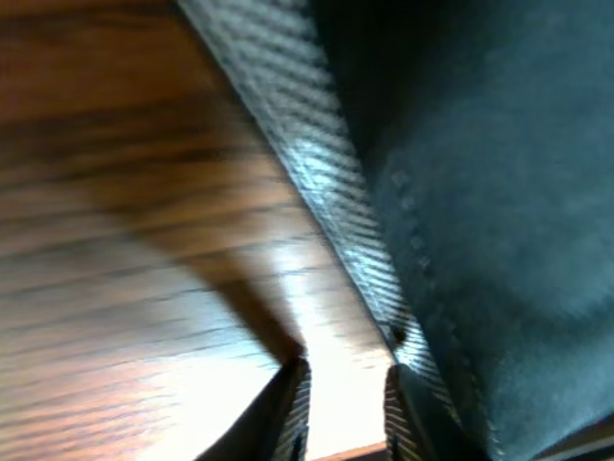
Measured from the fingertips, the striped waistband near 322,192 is 53 millimetres away.
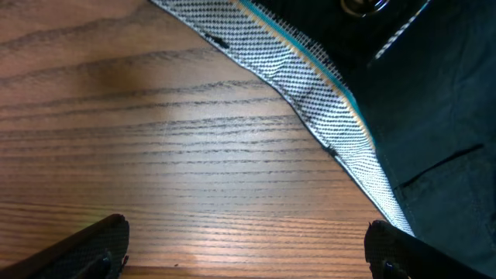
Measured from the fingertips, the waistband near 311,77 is 69 millimetres away.
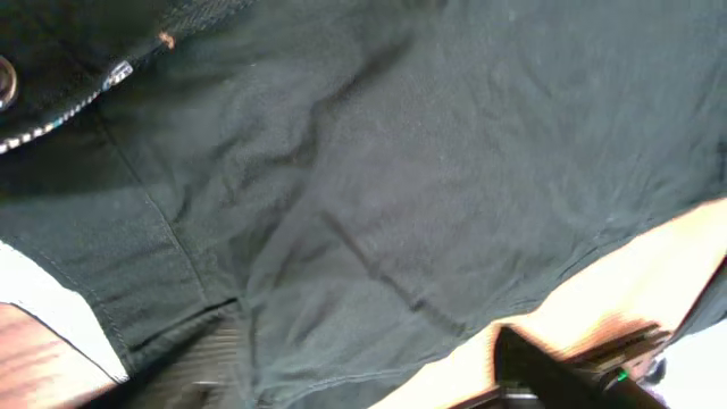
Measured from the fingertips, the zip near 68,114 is 112 millimetres away.
